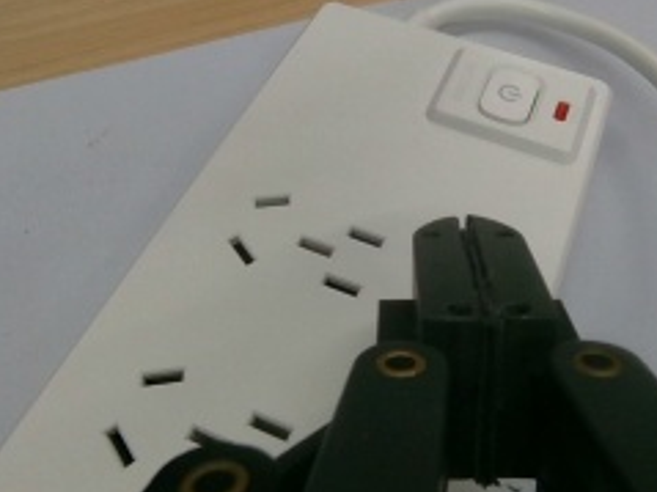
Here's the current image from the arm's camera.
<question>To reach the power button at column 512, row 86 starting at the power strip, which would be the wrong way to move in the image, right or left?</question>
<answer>left</answer>
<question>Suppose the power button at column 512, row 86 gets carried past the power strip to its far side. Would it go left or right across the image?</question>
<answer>left</answer>
